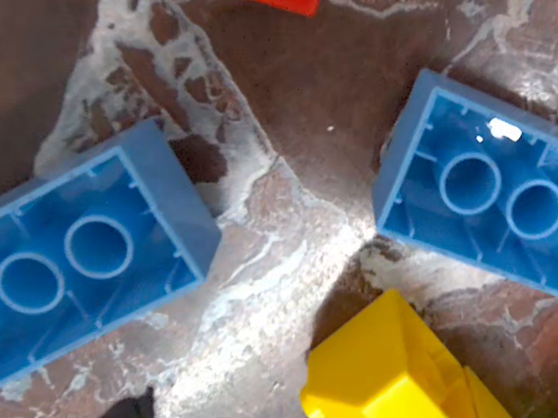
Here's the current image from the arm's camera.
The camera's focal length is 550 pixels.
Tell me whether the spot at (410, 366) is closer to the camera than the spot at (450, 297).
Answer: Yes.
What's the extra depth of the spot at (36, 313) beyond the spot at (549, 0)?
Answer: 0.029 m.
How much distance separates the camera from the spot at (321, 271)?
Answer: 0.149 m.
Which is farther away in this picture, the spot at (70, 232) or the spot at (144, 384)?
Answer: The spot at (144, 384).
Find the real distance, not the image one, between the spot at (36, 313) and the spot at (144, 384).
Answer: 0.037 m.
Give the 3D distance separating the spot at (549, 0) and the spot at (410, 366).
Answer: 0.084 m.
